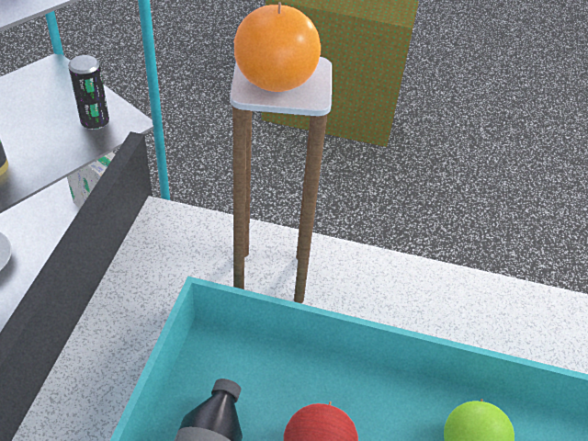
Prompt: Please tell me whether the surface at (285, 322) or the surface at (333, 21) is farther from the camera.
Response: the surface at (333, 21)

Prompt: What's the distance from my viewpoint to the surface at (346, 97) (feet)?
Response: 7.1ft

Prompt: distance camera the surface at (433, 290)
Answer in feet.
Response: 3.0ft

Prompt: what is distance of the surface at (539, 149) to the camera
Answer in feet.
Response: 7.6ft

